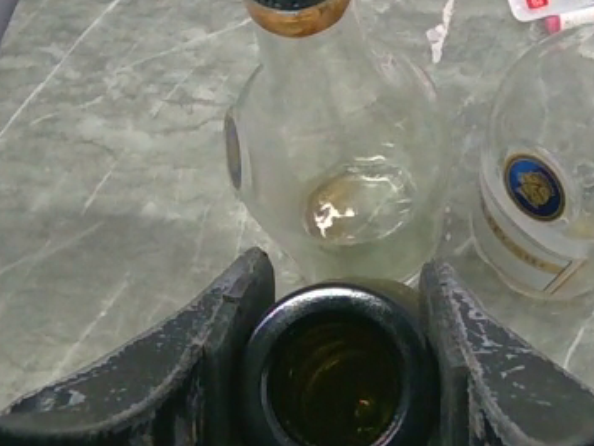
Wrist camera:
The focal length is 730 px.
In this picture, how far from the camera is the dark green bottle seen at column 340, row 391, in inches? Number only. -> 5.0
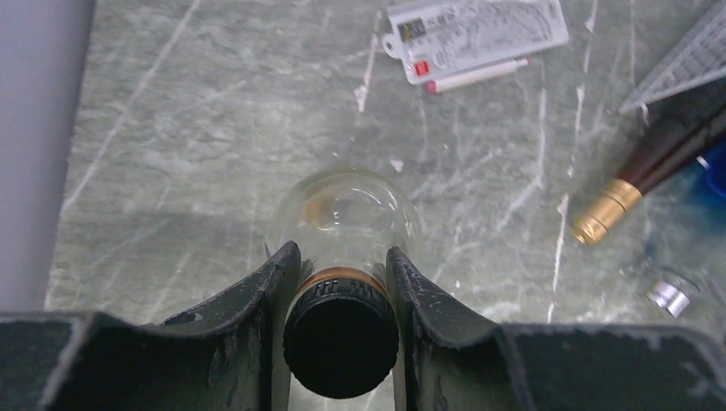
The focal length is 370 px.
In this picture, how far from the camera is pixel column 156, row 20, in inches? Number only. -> 14.4
